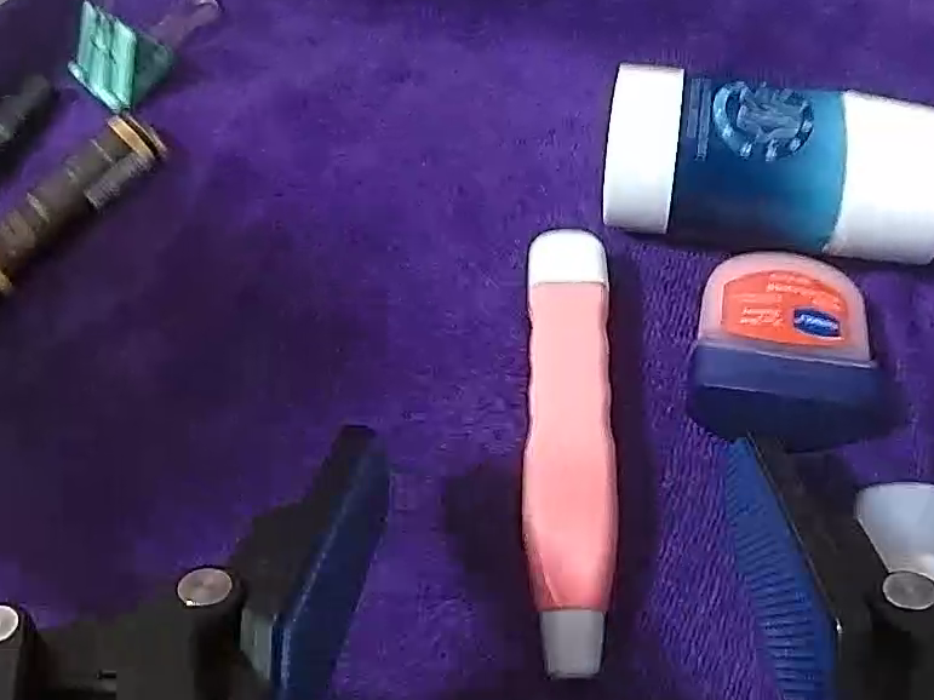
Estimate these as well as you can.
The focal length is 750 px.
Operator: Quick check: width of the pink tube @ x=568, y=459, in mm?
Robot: I'd put it at 16 millimetres.
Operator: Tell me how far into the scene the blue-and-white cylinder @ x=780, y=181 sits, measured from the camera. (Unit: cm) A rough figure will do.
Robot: Its depth is about 14 centimetres.
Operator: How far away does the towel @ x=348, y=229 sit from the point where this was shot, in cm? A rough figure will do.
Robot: Estimated at 17 centimetres.
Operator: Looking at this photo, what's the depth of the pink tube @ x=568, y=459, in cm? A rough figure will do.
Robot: Close to 13 centimetres.
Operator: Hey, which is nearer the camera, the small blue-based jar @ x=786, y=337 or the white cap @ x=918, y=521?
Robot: The white cap is closer.
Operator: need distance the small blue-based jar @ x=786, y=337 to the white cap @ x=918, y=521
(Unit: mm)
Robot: The distance is about 41 millimetres.
